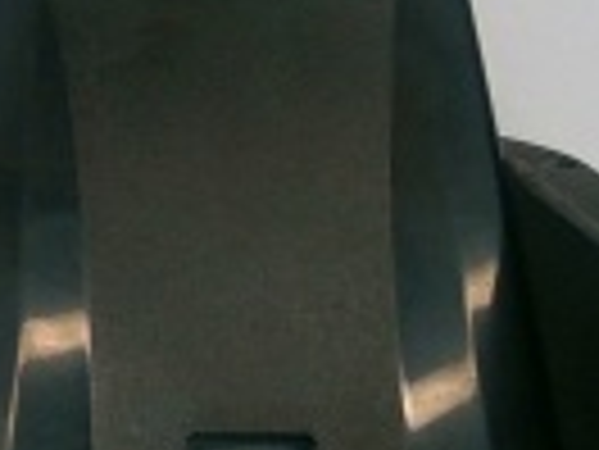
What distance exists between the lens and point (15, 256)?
0.075 meters

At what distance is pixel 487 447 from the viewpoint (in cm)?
7.6

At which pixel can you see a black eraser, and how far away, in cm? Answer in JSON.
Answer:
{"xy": [215, 170], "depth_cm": 8.1}

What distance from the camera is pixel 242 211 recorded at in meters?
0.080

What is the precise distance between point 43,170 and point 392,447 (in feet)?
0.113

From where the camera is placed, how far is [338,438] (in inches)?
2.87

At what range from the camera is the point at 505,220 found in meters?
0.086

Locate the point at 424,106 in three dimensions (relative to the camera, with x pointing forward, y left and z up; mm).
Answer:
(88, -10, 10)

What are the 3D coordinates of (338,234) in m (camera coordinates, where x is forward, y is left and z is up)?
(0.081, -0.003, -0.001)

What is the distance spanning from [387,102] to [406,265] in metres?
0.015

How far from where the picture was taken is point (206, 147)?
8.2 cm

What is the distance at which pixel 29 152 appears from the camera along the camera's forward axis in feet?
0.260

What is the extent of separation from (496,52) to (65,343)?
0.283 feet

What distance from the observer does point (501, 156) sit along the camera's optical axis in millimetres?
92
